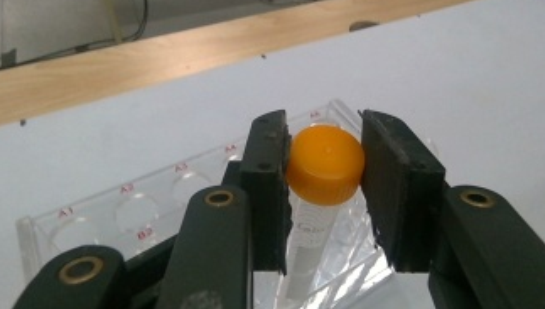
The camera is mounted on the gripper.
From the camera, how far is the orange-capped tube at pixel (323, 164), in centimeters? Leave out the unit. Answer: 8.8
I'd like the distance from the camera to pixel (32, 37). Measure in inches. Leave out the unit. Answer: 60.0
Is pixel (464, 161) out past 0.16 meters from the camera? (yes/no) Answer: Yes
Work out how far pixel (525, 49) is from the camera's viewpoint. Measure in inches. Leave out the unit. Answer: 14.7
